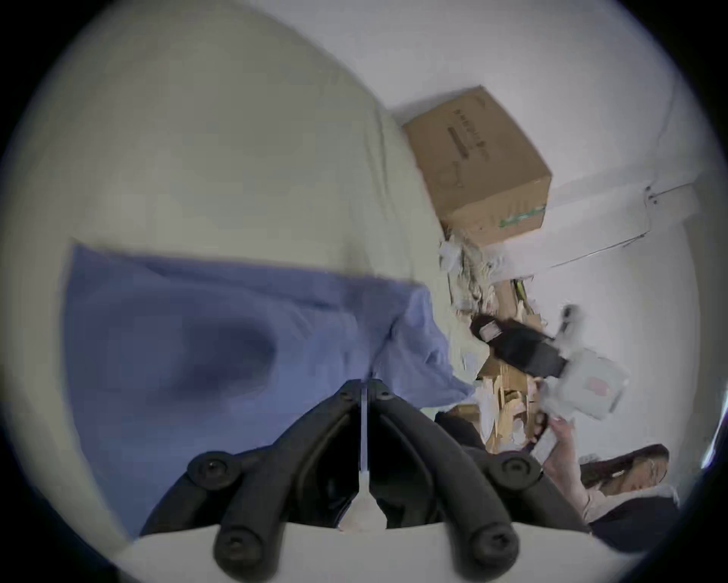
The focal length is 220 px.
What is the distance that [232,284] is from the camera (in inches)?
5.33

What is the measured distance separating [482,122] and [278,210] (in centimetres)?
99.1

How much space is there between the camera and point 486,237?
968mm

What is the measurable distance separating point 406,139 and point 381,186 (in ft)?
2.282

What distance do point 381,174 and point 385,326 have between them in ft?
1.122

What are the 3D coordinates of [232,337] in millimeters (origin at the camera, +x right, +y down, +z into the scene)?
(-86, 29, 123)

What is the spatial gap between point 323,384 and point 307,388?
0.018 metres

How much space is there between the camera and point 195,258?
11.8cm

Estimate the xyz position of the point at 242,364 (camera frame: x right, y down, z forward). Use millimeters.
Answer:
(-80, 47, 122)

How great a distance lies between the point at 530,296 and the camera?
2.468m

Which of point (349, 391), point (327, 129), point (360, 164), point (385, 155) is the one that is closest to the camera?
point (349, 391)

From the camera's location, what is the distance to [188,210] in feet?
0.382

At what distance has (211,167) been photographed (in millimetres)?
134

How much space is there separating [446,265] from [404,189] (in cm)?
25.1

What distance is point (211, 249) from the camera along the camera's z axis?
12.9 centimetres

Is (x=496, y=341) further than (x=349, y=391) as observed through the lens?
Yes

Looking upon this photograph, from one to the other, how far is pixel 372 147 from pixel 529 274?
3182mm

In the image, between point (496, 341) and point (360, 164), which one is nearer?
point (496, 341)

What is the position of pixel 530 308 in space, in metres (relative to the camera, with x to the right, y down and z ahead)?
(2.069, 0.198, 2.174)

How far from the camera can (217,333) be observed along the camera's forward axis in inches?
4.57

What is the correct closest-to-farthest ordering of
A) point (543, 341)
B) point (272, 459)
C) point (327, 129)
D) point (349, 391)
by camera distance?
point (272, 459) → point (349, 391) → point (543, 341) → point (327, 129)

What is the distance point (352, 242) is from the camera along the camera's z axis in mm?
270

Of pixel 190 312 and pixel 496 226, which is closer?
pixel 190 312
